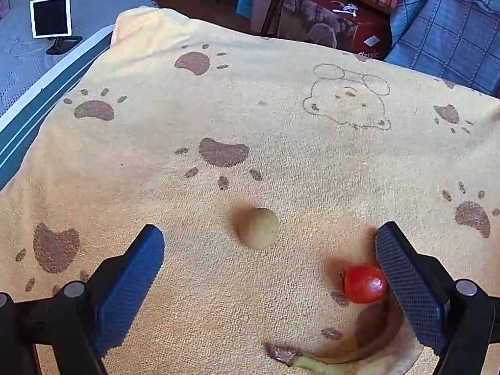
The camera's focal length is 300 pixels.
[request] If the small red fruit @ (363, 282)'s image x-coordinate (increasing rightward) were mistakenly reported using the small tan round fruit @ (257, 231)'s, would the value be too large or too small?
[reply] too small
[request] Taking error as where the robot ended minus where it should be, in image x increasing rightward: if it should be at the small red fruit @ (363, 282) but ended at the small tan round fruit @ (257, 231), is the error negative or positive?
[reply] negative
